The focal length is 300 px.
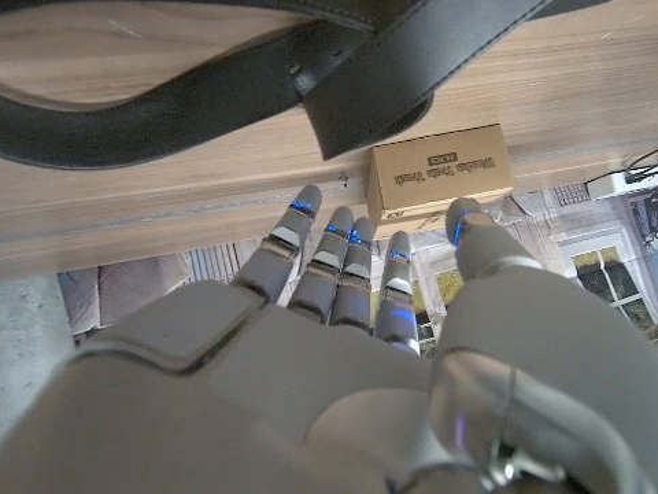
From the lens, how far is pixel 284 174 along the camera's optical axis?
1.160ft

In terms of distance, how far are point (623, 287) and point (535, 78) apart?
729 millimetres

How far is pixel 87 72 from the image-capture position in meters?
0.18

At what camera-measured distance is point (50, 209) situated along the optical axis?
353mm

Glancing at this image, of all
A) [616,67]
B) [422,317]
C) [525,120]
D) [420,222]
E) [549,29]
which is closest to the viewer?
[549,29]

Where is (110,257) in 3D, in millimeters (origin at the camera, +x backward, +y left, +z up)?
(-609, 392, -19)

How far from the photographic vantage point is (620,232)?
2.297 feet

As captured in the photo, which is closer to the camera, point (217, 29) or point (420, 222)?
point (217, 29)

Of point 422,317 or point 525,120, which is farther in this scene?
point 422,317

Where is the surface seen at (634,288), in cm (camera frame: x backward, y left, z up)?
(-66.4, -75.7, -9.6)

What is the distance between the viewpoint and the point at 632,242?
69.7cm

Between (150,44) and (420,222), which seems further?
(420,222)

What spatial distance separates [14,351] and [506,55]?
2.965 feet

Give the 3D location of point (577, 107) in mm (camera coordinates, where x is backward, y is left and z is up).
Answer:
(-300, -267, 138)

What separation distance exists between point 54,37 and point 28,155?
65 millimetres

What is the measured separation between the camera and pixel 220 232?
0.56 m

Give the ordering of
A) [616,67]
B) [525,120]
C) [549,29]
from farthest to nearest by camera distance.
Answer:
[525,120]
[616,67]
[549,29]

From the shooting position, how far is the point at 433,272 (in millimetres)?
672

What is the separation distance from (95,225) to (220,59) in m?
0.34

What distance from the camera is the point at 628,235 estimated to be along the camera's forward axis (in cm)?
70.1

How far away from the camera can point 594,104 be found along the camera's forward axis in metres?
0.30

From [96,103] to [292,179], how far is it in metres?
0.19

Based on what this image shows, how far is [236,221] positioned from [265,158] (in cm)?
22.8
